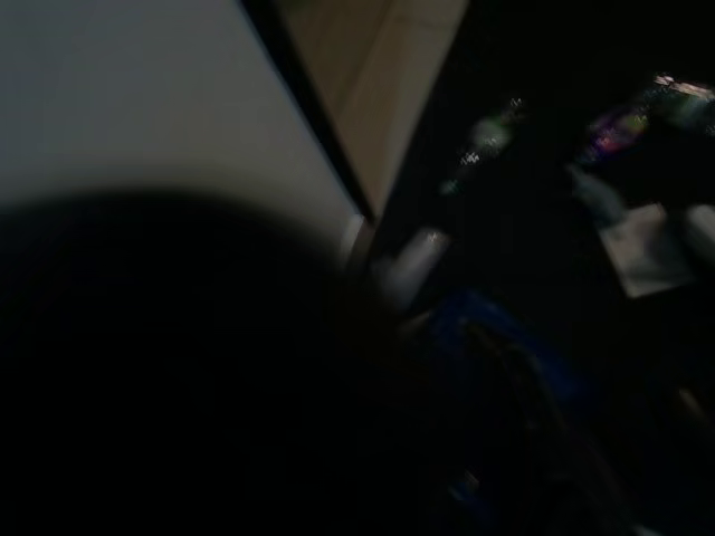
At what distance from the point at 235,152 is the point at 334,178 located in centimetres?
20.1

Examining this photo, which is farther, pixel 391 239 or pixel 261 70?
pixel 391 239

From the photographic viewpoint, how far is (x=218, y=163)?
0.34 meters

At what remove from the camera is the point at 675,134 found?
0.66m

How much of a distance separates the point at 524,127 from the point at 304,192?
1.400 feet

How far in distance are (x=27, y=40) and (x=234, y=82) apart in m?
0.14

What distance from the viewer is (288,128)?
0.41m

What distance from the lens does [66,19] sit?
0.664 feet

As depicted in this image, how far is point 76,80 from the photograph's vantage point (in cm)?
21.6

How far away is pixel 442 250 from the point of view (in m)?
0.68

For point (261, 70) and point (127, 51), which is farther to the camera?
point (261, 70)

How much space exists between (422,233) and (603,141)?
284 millimetres

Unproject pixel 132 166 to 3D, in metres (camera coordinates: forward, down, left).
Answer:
(0.265, -0.060, 0.131)

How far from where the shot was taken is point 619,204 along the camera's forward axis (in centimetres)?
62.4

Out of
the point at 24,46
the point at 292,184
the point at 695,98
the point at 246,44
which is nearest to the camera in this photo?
the point at 24,46

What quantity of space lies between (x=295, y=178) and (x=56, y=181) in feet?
0.82

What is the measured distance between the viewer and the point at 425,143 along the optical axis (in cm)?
75.9

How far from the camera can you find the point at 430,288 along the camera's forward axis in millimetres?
685

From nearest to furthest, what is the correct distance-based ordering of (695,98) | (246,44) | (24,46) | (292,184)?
(24,46) < (246,44) < (292,184) < (695,98)

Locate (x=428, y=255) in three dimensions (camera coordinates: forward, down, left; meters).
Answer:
(0.655, -0.021, -0.103)

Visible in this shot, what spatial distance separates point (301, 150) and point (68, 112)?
24.4cm

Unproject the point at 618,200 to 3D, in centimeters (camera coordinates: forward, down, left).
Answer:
(62.5, -9.7, -36.2)

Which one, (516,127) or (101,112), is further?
(516,127)
